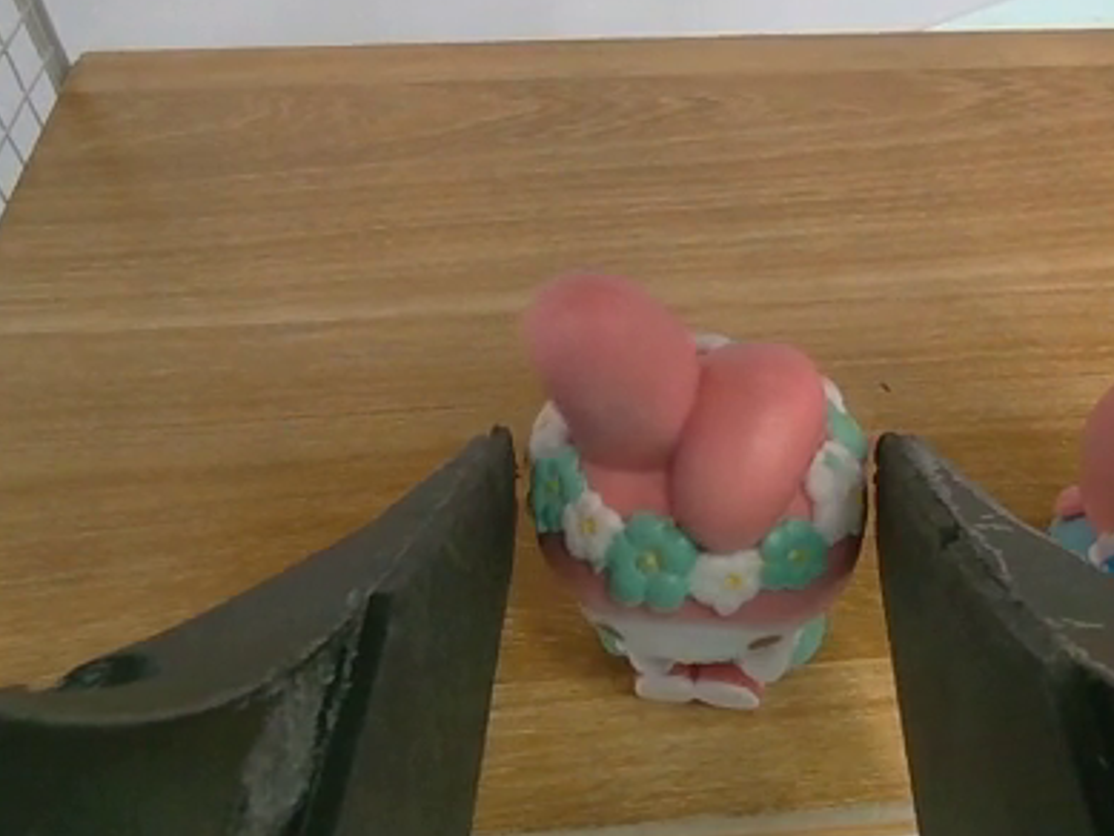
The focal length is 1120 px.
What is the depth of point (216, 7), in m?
0.447
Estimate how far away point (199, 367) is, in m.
0.209
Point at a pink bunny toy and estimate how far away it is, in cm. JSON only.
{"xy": [700, 462], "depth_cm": 12.5}
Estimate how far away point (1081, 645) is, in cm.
7.9
